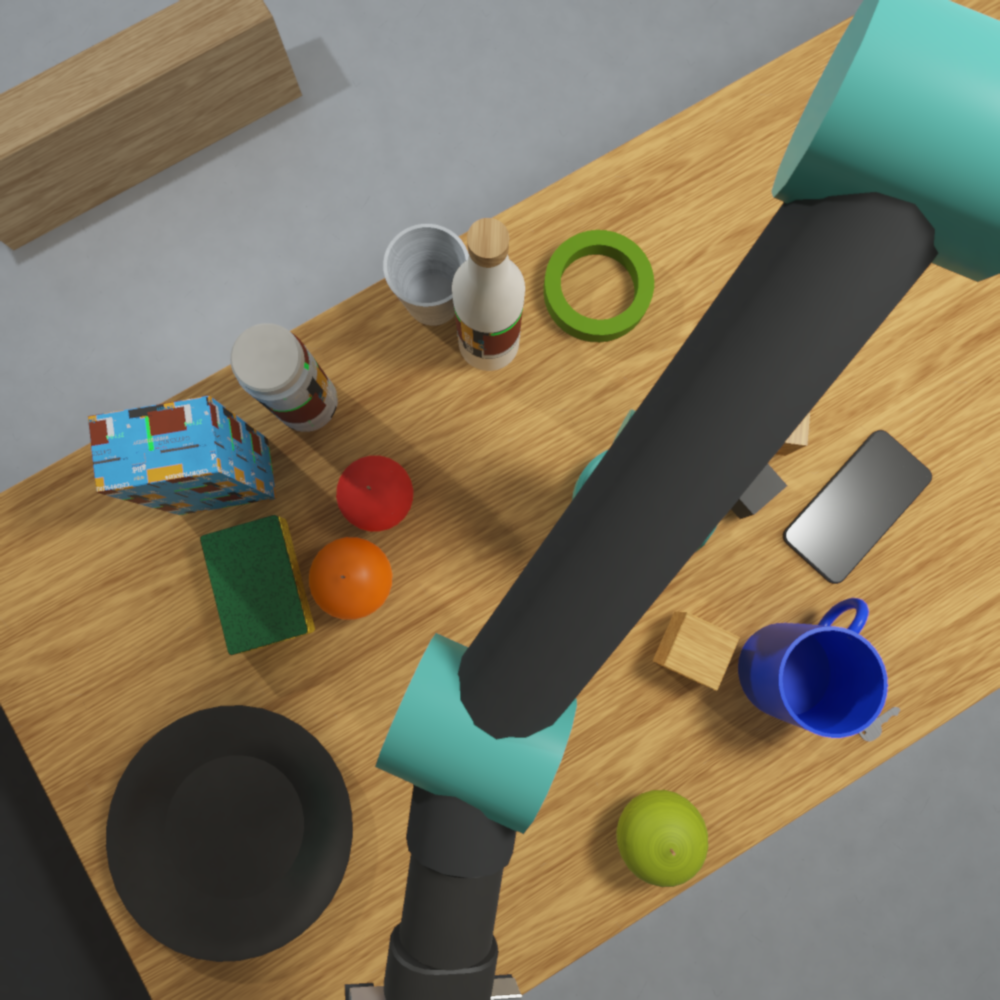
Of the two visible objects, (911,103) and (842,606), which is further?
(842,606)

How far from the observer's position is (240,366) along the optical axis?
0.64 metres

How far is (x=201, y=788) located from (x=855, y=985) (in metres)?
1.48

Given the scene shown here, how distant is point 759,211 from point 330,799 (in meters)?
0.71

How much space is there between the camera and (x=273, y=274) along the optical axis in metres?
1.77

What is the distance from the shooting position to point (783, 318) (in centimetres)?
31.9

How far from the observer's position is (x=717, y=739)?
0.76m

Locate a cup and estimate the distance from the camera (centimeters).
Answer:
(425,271), 79.6 centimeters

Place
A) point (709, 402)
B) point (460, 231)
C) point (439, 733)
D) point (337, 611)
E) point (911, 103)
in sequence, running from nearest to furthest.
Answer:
point (911, 103) → point (709, 402) → point (439, 733) → point (337, 611) → point (460, 231)

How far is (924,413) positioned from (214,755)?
2.480ft

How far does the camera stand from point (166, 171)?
5.884ft

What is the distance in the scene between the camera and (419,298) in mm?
800

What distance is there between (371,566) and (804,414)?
0.45m

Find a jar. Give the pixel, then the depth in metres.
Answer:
(283, 377), 0.640 metres

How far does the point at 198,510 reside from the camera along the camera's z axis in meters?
0.77

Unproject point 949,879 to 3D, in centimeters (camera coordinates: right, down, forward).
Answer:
(90.7, 76.6, 162.7)

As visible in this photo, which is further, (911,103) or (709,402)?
(709,402)

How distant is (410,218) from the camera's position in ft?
5.86

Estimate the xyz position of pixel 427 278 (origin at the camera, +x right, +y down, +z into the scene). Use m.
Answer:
(-0.072, -0.221, 0.803)
